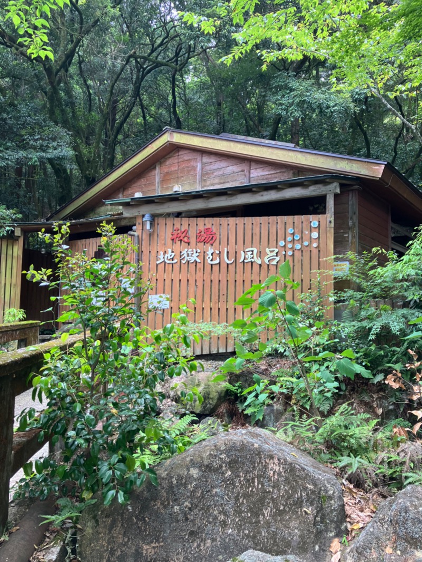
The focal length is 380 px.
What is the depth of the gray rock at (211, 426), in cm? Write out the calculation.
Opposite edges: (198, 426), (224, 426)
Physical span ≈ 27.6 cm
Apparent span = 224 - 198 = 26 px
Depth = focal length · physical span / apparent span = 380 · 27.6 / 26 = 403.4 cm
